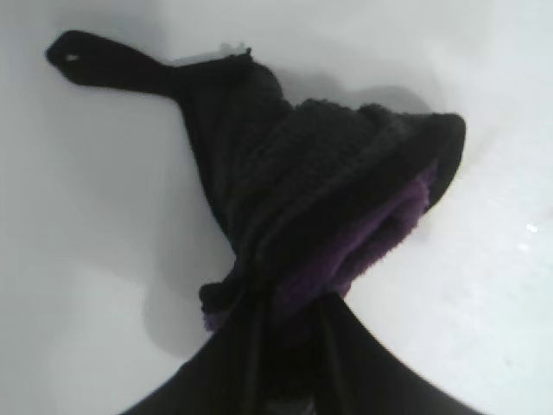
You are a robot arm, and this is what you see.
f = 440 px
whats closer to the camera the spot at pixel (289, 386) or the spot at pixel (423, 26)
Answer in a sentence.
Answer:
In the depth comparison of the spot at pixel (289, 386) and the spot at pixel (423, 26), the closer one is the spot at pixel (289, 386).
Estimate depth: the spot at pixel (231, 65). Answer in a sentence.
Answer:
From where the picture was taken, the spot at pixel (231, 65) is about 0.141 m away.
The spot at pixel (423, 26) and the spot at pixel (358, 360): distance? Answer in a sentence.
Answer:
A straight line from the spot at pixel (423, 26) to the spot at pixel (358, 360) would be 0.109 m long.
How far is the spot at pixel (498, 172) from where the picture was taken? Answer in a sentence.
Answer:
The camera sees the spot at pixel (498, 172) at a depth of 0.150 m.
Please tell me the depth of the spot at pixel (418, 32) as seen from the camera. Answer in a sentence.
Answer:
The camera depth at the spot at pixel (418, 32) is 0.142 m.
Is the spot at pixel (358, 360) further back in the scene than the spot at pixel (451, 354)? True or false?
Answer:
False.
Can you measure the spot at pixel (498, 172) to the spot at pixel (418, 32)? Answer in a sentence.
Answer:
A straight line from the spot at pixel (498, 172) to the spot at pixel (418, 32) would be 0.054 m long.
